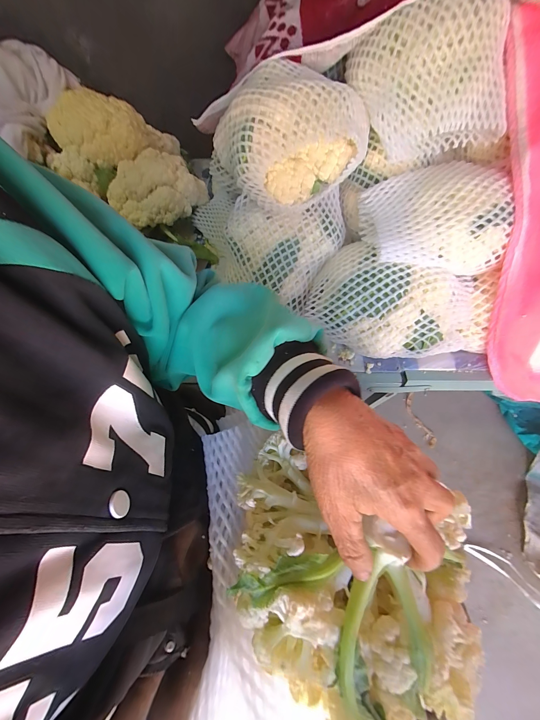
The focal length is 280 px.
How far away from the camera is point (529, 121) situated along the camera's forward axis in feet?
1.20

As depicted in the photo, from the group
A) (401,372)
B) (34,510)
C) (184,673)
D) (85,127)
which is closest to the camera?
(34,510)

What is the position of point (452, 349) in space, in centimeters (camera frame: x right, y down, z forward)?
(27.4, -1.5, 41.9)

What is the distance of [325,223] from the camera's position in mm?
440

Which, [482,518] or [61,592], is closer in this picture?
[61,592]

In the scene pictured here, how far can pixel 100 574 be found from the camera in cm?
17.0

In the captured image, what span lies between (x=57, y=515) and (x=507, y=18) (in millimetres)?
669

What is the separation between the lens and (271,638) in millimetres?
194

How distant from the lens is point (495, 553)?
658mm

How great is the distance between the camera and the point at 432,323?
1.313 feet

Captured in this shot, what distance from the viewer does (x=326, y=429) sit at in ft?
0.58

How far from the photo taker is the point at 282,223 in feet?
1.48

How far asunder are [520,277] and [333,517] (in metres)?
0.42

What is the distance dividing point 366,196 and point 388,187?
3.0cm

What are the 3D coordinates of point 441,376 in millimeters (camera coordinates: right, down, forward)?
(283, 27, 461)

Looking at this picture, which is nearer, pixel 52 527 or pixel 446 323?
pixel 52 527

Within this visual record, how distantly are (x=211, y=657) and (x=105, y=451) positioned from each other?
21.1 cm

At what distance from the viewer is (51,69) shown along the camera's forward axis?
59.1cm

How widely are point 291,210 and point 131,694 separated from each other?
0.60m

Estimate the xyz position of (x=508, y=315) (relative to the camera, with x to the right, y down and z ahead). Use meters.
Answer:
(0.337, -0.063, 0.394)

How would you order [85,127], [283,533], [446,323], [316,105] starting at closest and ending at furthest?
[283,533] → [316,105] → [446,323] → [85,127]

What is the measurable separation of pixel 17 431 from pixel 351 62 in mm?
545

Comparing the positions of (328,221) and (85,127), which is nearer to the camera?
(328,221)
